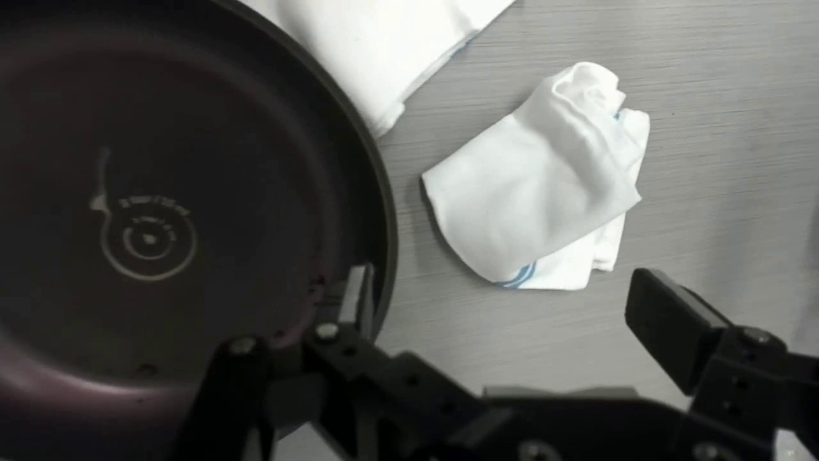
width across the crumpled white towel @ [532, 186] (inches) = 7.4
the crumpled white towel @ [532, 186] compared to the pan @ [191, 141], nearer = pan
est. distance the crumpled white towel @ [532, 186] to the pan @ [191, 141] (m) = 0.242
